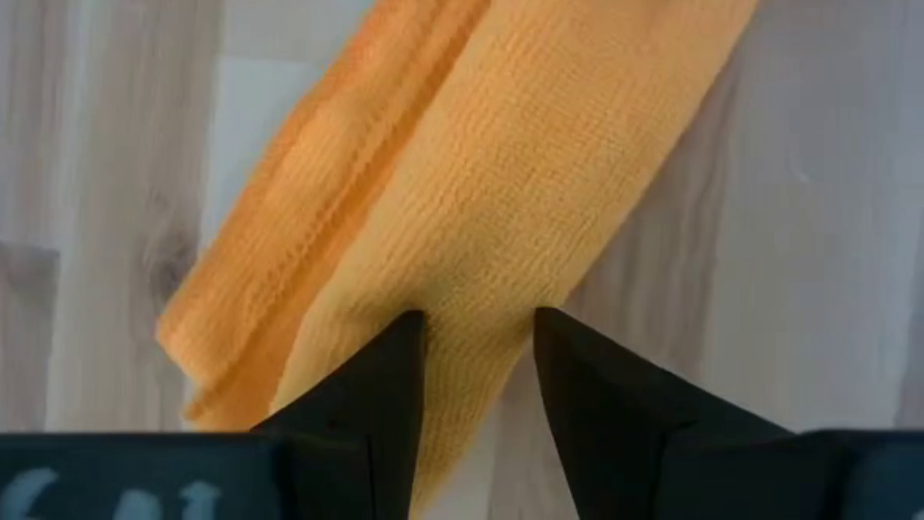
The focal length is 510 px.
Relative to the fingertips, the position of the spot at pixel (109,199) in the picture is higher.
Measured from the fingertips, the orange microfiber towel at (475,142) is 1.6in away.
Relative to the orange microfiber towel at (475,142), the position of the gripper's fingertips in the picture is lower.
